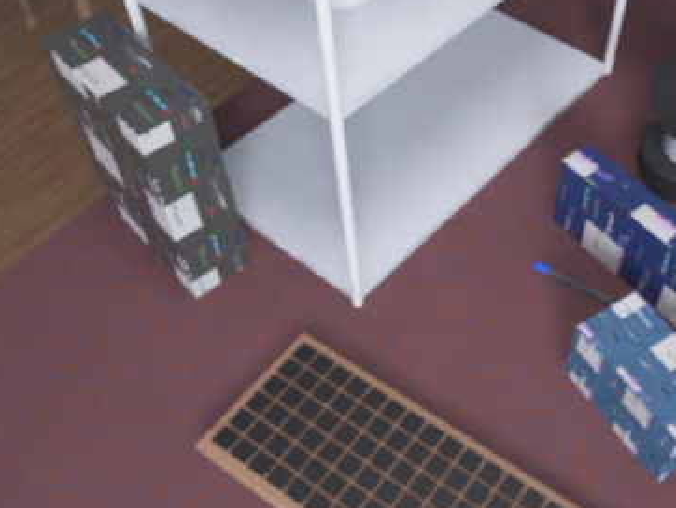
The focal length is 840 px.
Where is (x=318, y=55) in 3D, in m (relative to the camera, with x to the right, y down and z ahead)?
(-0.015, -0.152, 0.641)

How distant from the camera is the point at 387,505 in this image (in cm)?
64.5

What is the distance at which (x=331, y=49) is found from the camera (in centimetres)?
54.8

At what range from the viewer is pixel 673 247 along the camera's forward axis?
0.68 metres

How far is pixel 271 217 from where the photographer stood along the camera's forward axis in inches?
33.14

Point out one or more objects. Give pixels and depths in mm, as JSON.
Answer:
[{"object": "box", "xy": [648, 385], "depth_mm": 617}]

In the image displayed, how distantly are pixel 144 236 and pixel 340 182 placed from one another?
0.27m

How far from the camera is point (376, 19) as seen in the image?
664mm

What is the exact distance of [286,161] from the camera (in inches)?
34.98

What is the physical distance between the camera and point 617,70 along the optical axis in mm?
954

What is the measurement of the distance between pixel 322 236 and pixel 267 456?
23.1 cm

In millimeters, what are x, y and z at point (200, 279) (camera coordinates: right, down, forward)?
(-122, 22, 787)

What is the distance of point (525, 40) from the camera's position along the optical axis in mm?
986
